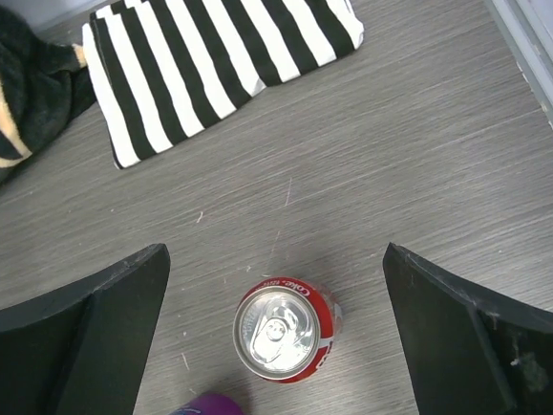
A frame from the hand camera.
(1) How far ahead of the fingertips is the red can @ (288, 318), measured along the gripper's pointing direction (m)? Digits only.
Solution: 0.011
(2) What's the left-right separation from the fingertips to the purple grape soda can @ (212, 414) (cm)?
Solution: 5.0 to the left
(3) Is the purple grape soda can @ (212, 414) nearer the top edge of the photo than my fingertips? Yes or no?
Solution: No
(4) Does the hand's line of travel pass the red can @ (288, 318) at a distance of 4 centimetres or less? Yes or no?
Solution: No
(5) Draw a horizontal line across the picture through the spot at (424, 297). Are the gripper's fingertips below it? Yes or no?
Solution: No
